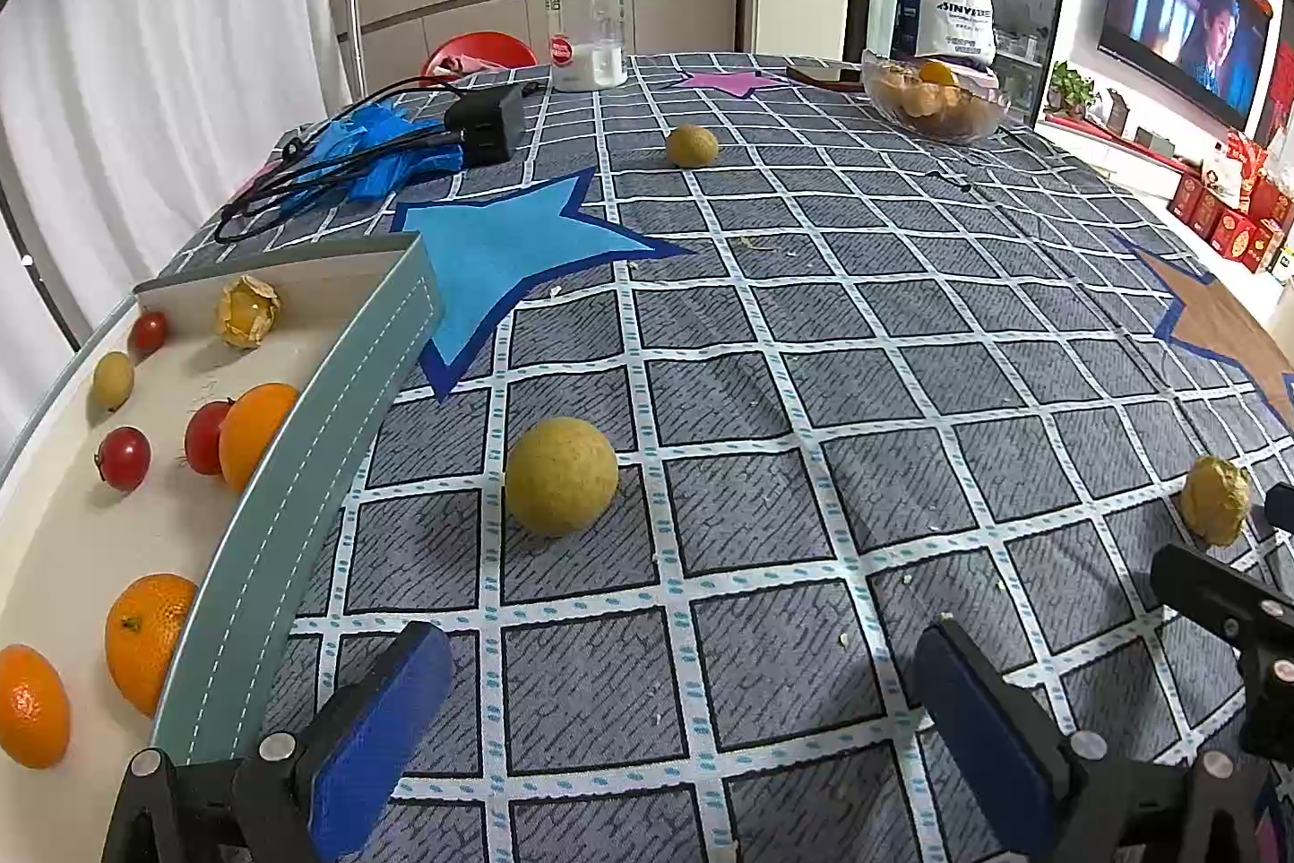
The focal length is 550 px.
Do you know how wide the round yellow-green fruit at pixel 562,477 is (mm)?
25 millimeters.
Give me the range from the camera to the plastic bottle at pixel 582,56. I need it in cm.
36.6 centimeters.
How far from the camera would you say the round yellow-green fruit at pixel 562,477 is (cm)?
11.6 centimeters.
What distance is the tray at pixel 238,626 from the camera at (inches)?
3.6 inches.
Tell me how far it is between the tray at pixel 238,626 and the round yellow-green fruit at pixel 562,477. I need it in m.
0.085 meters.
